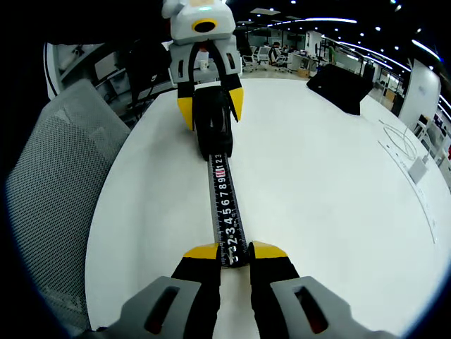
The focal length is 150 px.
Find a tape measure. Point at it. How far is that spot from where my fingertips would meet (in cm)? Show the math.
Where the fingertips would meet: at (236, 241), depth ~ 12.5 cm
Tape measure: at (230, 238), depth ~ 12.0 cm
Ahead = object depth - fingertip depth = 12.0 - 12.5 = -0.5 cm
Right of the fingertips ~ -0.5 cm
Down from the fingertips ~ -0.6 cm
Distance = sqrt(ahead**2 + right**2 + down**2) = sqrt((-0.5)**2 + (-0.5)**2 + (-0.6)**2) = 0.9 cm
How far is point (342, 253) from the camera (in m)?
0.10
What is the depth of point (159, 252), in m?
0.12
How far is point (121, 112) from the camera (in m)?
1.20
